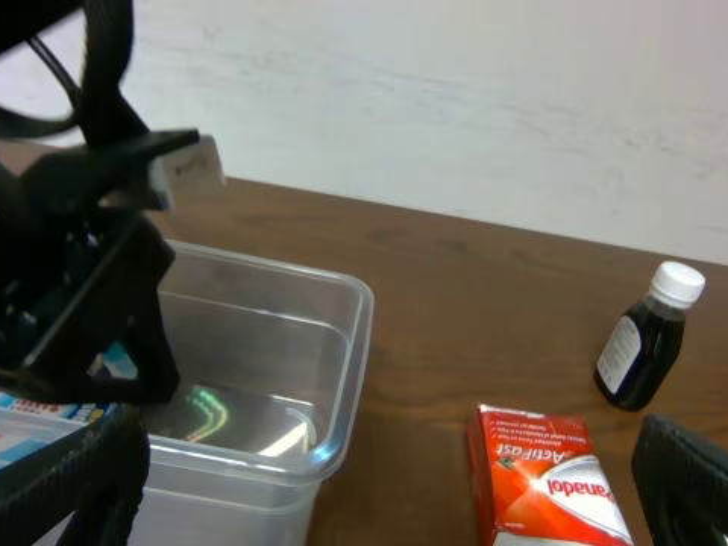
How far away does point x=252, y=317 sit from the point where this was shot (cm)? ~29.3 cm
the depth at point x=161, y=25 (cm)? ~52.9 cm
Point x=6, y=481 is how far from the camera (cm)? ~7.0 cm
